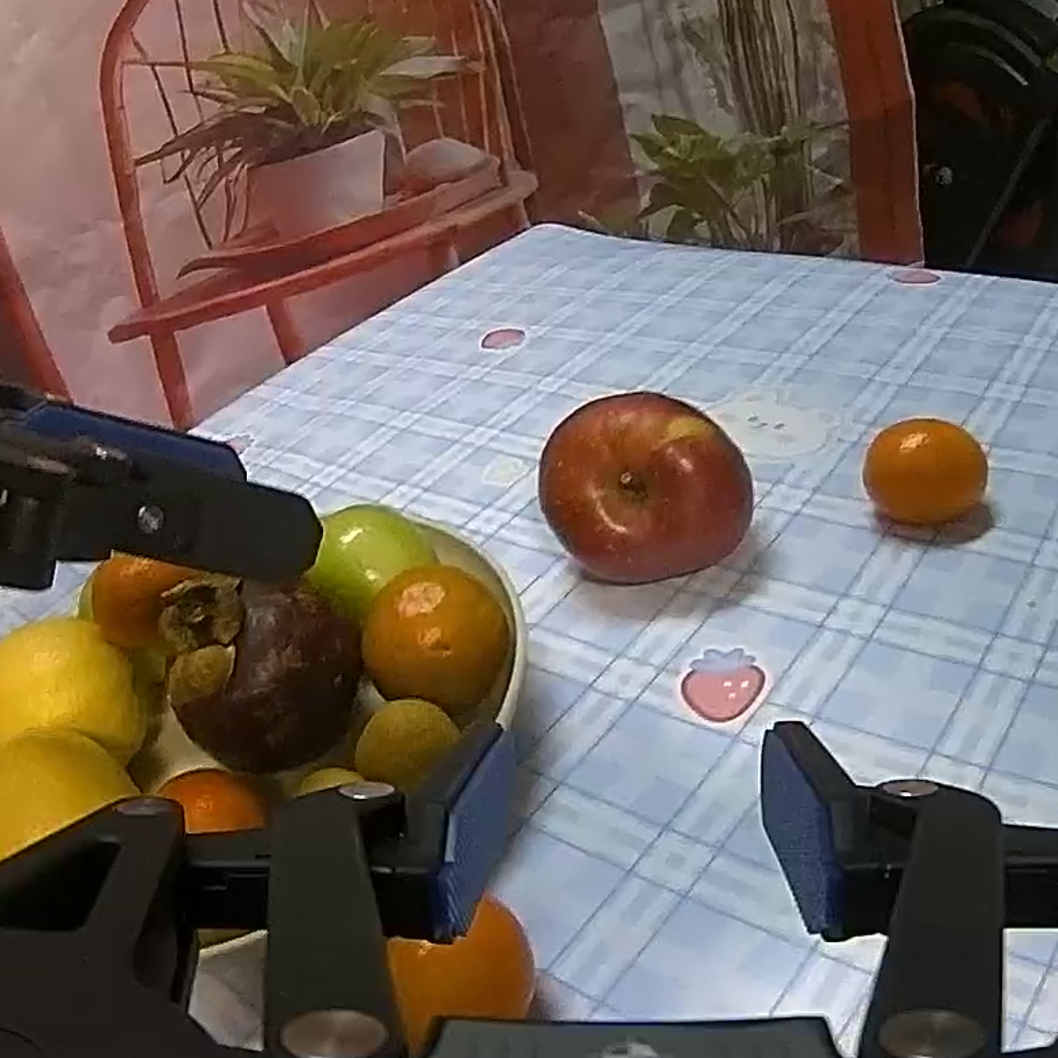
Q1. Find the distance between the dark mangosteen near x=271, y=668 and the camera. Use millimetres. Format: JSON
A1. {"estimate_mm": 251}

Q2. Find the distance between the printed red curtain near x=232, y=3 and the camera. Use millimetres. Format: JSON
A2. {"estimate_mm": 816}

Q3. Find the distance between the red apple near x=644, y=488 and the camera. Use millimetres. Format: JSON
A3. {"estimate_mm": 307}

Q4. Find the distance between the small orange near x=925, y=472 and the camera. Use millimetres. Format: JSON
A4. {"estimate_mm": 315}

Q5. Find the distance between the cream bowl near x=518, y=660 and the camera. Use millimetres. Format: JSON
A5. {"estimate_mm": 271}

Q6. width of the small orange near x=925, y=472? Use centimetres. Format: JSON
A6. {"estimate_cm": 4.1}

